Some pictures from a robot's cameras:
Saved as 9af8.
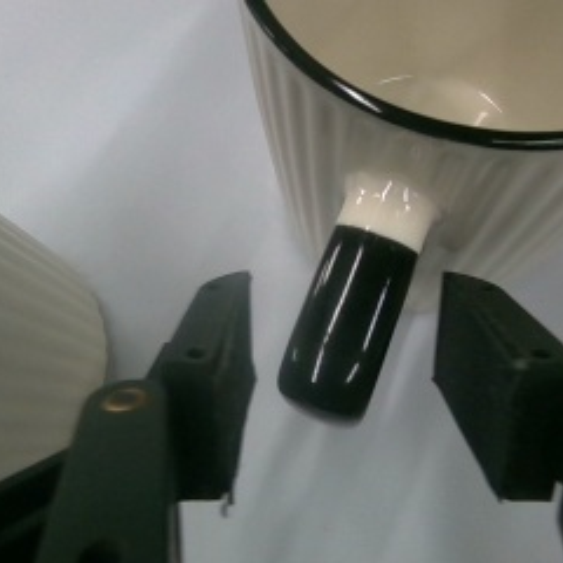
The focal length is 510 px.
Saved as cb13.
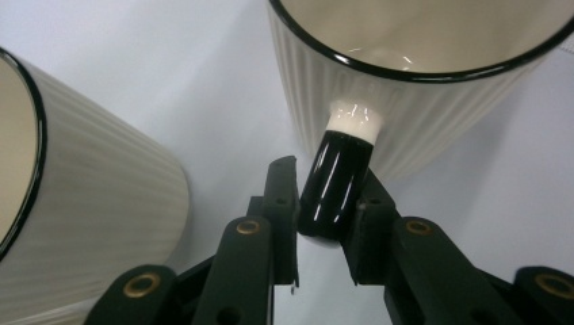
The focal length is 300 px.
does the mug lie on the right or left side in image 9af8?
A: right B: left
A
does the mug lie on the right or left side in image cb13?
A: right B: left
B
